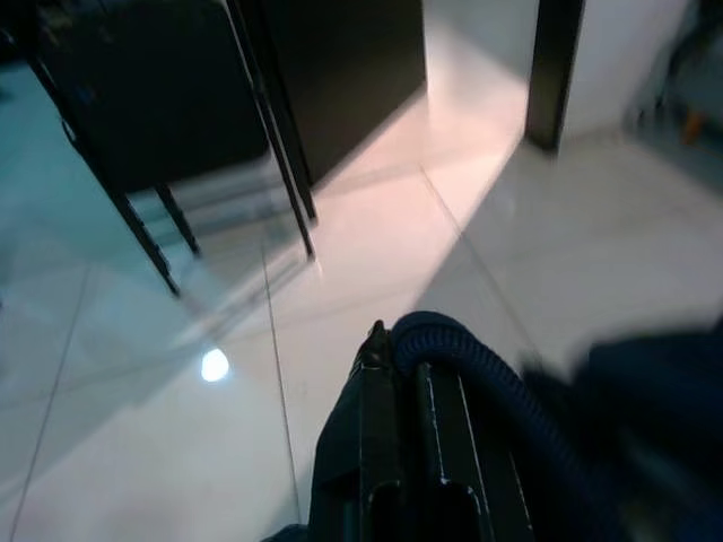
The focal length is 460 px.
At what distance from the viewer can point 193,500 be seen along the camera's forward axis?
0.837 meters

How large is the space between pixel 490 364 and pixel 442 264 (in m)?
1.064

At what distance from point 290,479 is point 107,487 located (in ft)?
1.171

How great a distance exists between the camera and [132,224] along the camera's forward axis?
1032 millimetres

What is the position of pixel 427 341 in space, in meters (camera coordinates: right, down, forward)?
(0.011, 0.012, 0.079)

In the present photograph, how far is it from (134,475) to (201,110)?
0.735 meters

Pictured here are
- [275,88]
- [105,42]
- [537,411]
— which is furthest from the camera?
[275,88]

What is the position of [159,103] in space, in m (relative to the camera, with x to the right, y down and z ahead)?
(-0.412, -0.337, 0.911)

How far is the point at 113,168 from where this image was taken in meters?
0.955

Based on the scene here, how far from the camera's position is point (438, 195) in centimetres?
130.1

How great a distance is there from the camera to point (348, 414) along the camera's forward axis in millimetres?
76

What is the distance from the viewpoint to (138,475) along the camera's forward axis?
0.876 metres

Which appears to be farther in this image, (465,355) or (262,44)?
(262,44)

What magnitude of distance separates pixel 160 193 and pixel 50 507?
0.681m

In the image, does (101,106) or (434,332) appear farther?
(101,106)

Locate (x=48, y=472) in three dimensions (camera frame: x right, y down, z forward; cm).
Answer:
(-62.9, 39.9, 90.3)

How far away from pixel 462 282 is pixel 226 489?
0.662 meters

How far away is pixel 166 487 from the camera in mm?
858

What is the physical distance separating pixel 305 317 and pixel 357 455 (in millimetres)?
1023

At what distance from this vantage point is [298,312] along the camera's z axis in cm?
108.9

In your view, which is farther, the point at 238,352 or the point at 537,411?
the point at 238,352

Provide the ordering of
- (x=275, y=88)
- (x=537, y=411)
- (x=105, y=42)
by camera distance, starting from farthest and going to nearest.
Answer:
1. (x=275, y=88)
2. (x=105, y=42)
3. (x=537, y=411)

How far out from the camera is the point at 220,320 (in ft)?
3.621
